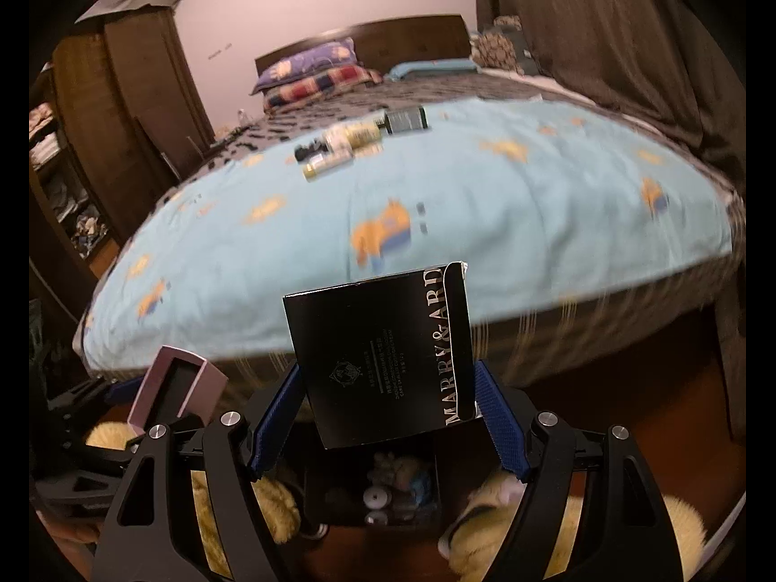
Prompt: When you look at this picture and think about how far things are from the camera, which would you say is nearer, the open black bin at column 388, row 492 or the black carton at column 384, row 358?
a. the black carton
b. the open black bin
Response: a. the black carton

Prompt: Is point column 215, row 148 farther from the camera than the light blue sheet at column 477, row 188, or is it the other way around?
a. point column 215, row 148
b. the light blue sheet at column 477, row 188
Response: a. point column 215, row 148

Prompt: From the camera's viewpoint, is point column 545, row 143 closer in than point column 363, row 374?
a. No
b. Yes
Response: a. No

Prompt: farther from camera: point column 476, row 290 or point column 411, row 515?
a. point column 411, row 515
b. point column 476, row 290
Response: a. point column 411, row 515

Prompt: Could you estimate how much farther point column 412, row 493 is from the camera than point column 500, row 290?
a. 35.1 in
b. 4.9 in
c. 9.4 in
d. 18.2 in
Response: c. 9.4 in

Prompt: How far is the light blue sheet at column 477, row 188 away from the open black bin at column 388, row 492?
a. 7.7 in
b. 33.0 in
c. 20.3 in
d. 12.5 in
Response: c. 20.3 in

